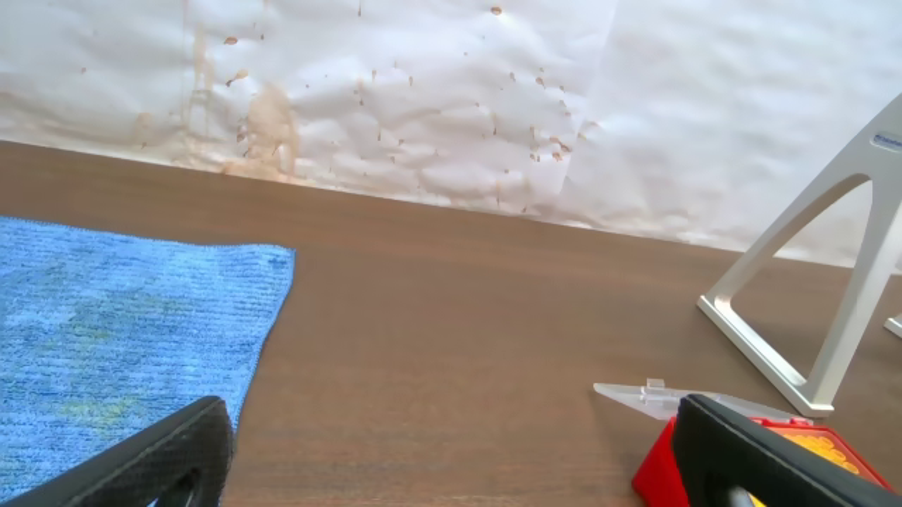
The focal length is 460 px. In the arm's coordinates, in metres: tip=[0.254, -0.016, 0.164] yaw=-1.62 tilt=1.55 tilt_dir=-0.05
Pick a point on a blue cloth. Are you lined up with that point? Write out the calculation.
Blue cloth: at (138, 316)
Going straight down, the gripper lands: below the image
Error right in the image ≈ -0.206 m
Error up in the image ≈ 0.191 m
Image right, in the arm's axes = (cos(yaw), sin(yaw)) = (cos(-1.62), sin(-1.62)) = (-0.049, -0.999)
Image up, in the arm's axes = (-sin(yaw), cos(yaw)) = (0.999, -0.049)
Move = error right * image right + error up * image up = -0.206 * (-0.049, -0.999) + 0.191 * (0.999, -0.049) = (0.201, 0.196) m
Target = tip + move = (0.254, -0.016) + (0.201, 0.196) = (0.455, 0.180) m
Length of the move = sqrt(0.201^2 + 0.196^2) = 0.281 m
Lined up (within 0.02 m)? 0.281 >= 0.02, so no
